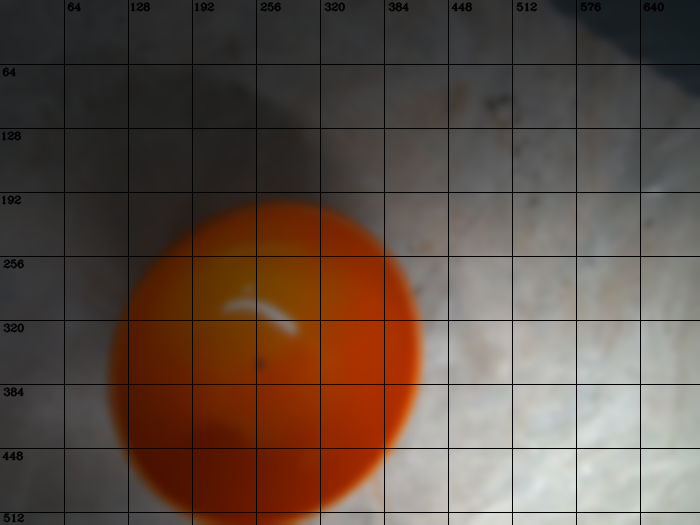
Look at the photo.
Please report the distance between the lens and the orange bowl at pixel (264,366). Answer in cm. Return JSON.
{"answer_cm": 21.3}
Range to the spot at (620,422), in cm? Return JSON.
{"answer_cm": 33.2}
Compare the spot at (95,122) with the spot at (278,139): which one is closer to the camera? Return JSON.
{"answer": "spot at (95,122)"}
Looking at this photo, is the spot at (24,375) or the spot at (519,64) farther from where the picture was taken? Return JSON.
{"answer": "spot at (519,64)"}
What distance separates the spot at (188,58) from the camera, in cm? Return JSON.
{"answer_cm": 18.9}
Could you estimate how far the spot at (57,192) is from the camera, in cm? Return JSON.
{"answer_cm": 17.3}
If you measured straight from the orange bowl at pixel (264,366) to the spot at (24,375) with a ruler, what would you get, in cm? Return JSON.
{"answer_cm": 10.1}
